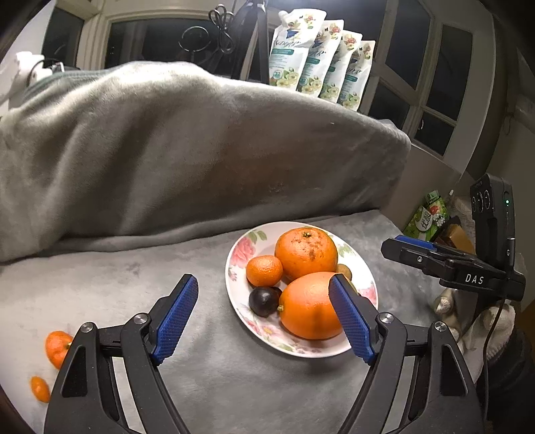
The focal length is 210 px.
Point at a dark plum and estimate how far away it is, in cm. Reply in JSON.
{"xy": [264, 300], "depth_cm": 17.5}
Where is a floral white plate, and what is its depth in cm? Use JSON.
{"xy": [234, 267], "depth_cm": 20.9}
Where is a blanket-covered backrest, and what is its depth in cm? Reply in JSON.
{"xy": [201, 150], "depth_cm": 19.7}
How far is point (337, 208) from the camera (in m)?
0.37
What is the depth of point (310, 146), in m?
0.26
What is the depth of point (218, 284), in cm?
21.8
